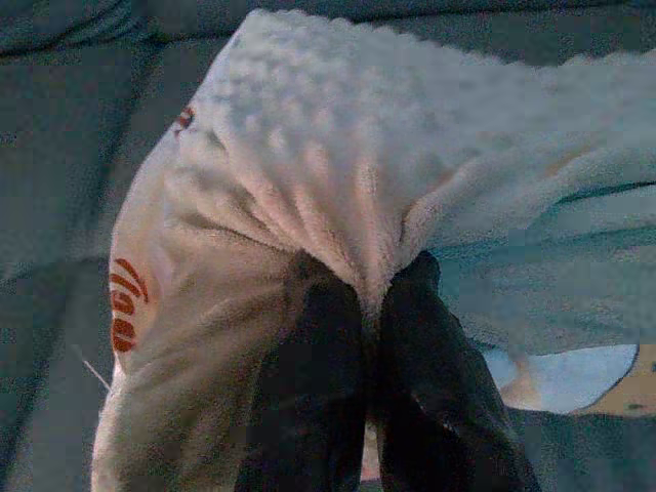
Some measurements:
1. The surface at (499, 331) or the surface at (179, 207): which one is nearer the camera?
The surface at (499, 331).
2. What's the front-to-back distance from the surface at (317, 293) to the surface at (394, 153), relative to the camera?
~1.3 inches.
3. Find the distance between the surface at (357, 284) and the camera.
~3.1 inches.
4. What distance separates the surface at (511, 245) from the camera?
~4.1 inches.
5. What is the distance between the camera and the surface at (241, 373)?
~3.5 inches.
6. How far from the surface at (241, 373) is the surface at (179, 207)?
~2.3 inches.
